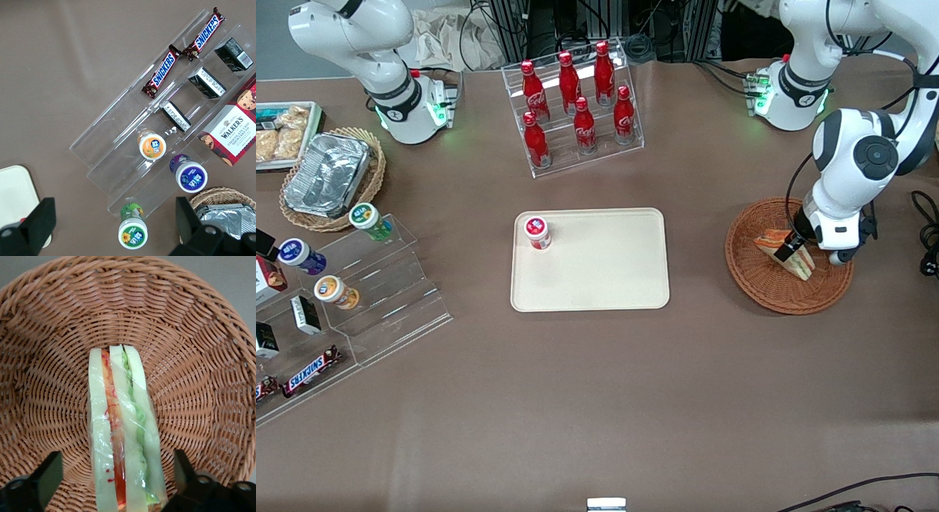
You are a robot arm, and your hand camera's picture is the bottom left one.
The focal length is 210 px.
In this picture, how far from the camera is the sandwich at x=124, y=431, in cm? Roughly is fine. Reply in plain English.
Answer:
The range from the camera to the sandwich at x=124, y=431 is 15 centimeters.
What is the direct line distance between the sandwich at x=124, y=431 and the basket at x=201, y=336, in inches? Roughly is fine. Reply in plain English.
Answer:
Going straight from the sandwich at x=124, y=431 to the basket at x=201, y=336 covers 5 inches.
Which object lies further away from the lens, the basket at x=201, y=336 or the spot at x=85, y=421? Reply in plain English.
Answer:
Between the spot at x=85, y=421 and the basket at x=201, y=336, the one that lies farther from the camera is the spot at x=85, y=421.
